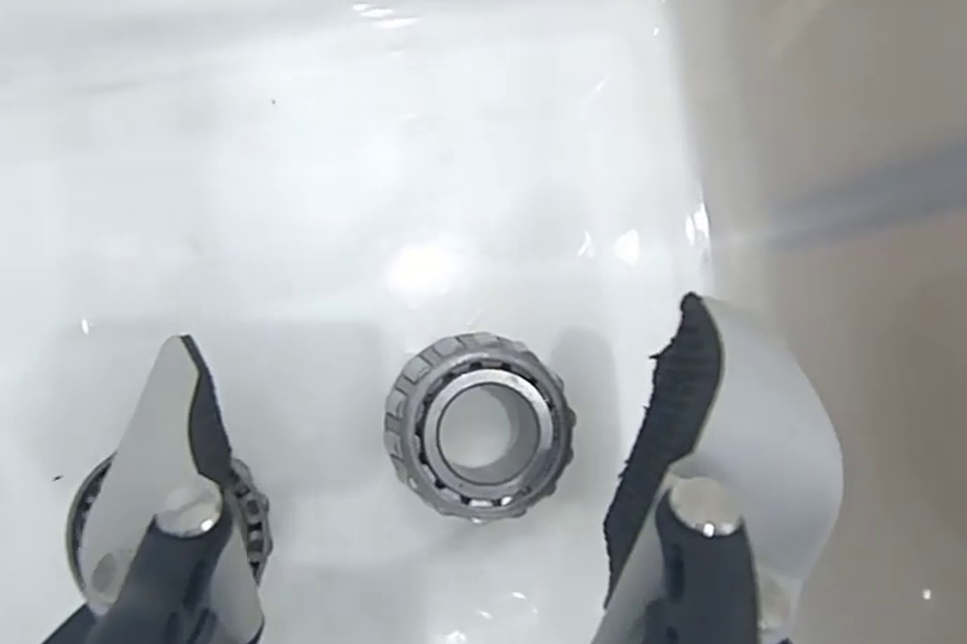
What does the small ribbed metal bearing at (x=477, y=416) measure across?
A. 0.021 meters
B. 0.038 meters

B

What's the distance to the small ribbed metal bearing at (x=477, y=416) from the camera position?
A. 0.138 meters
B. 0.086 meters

A

